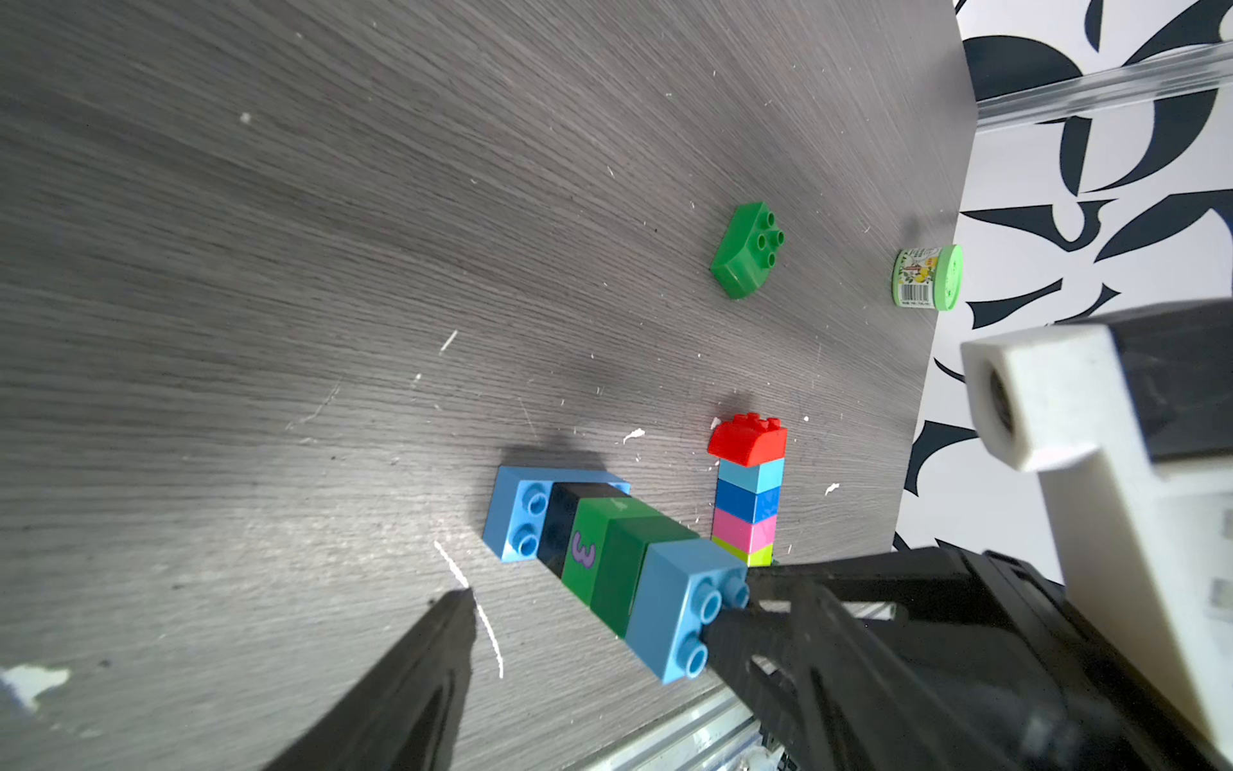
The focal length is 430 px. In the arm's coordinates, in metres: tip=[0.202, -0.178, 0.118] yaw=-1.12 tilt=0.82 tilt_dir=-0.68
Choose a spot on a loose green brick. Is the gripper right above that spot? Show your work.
Loose green brick: pixel (745, 251)
Spot straight below the gripper: (444, 477)
Gap right in the image ≈ 0.175 m
Gap up in the image ≈ 0.091 m
Image right, in the arm's axes = (cos(yaw), sin(yaw)) = (cos(-1.12), sin(-1.12)) = (0.436, -0.900)
Image up, in the arm's axes = (-sin(yaw), cos(yaw)) = (0.900, 0.436)
Move = gap right × image right + gap up × image up = 0.175 × (0.436, -0.900) + 0.091 × (0.900, 0.436) = (0.158, -0.118) m
Target = tip + move = (0.202, -0.178) + (0.158, -0.118) = (0.360, -0.296) m
Length of the move = √(0.158² + (-0.118)²) = 0.197 m
Lined up (within 0.02 m)? 0.197 ≥ 0.02, so no
